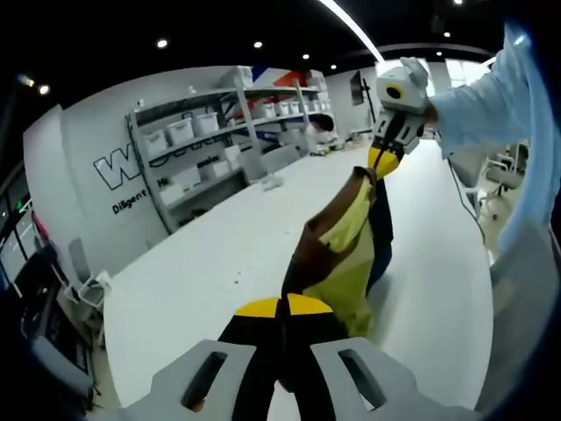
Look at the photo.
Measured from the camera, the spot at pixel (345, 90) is 4.63 m away.
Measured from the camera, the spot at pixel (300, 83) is 4.07 m away.
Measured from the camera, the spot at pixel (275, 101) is 3.49 m away.
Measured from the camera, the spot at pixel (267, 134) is 3.52 m away.
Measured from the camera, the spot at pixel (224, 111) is 2.73 m away.
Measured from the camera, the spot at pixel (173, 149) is 1.63 m away.
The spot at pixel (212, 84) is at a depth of 2.44 m.
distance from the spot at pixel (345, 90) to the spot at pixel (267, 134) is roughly 3.28 m
